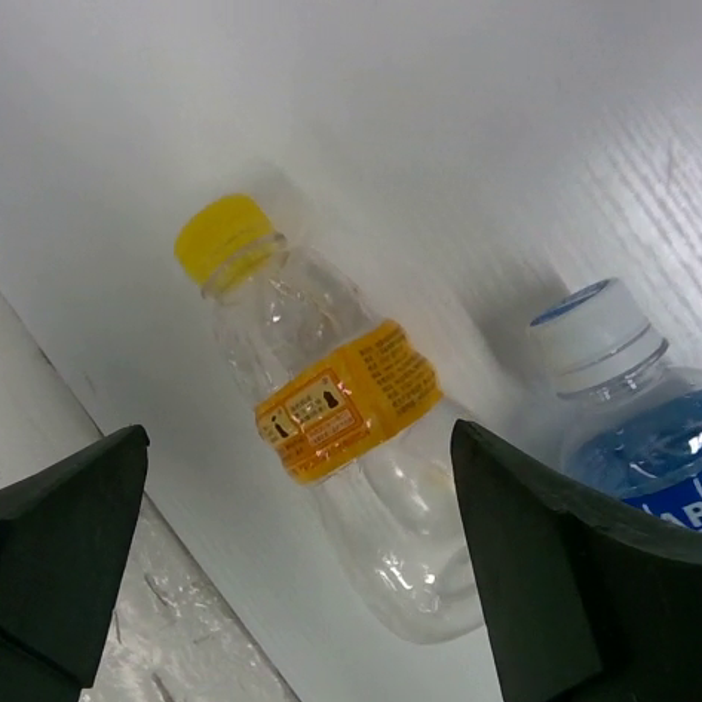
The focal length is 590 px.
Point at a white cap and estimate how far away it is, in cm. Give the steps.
Position in the image: (594, 334)
Opposite edges: (544, 361), (642, 312)
Apparent size = √((642 - 544)² + (361 - 312)²) = 110 px
Actual size ≈ 2.8 cm
Depth = focal length · actual size / apparent size = 590 · 2.8 / 110 = 15.0 cm
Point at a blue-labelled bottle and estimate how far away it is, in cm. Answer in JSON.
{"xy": [667, 438], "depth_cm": 14.7}
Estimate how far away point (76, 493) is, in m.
0.11
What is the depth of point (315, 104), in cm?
19.9
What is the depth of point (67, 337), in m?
0.24
